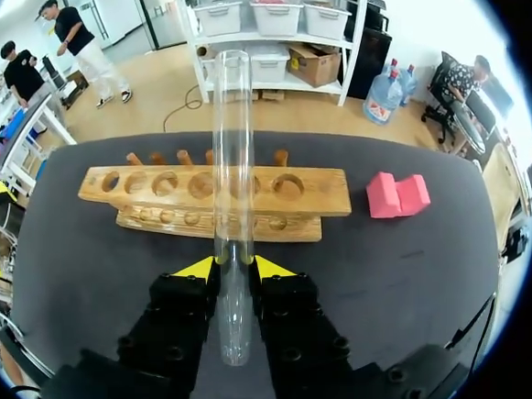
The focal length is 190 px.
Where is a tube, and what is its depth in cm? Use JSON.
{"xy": [232, 95], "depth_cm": 9.3}
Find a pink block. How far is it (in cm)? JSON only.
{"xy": [383, 194], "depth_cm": 17.2}
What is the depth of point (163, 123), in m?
1.49
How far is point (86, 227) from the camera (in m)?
0.22
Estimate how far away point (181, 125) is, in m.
1.44
